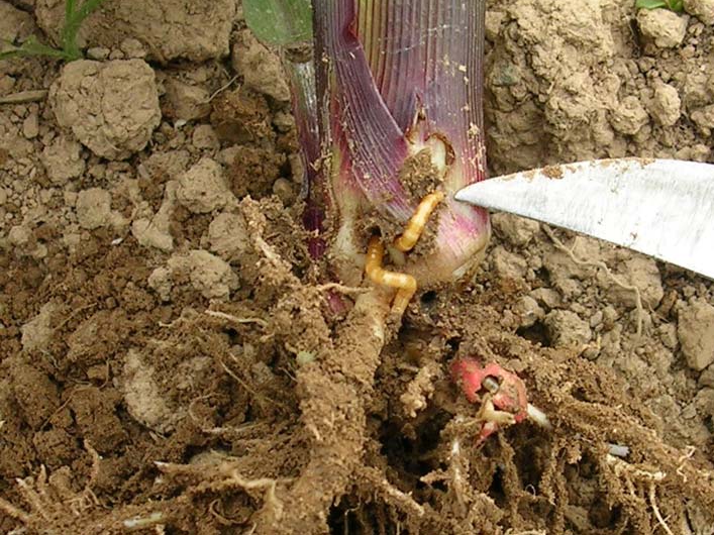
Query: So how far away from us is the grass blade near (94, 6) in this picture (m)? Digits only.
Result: 0.246
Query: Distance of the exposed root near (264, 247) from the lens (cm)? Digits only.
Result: 21.5
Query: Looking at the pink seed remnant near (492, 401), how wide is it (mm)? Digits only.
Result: 8
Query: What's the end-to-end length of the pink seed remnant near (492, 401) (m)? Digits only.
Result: 0.012
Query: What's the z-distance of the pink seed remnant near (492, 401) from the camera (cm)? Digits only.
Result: 22.0
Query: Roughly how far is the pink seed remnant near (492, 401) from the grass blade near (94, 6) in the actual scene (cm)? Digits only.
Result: 9.0
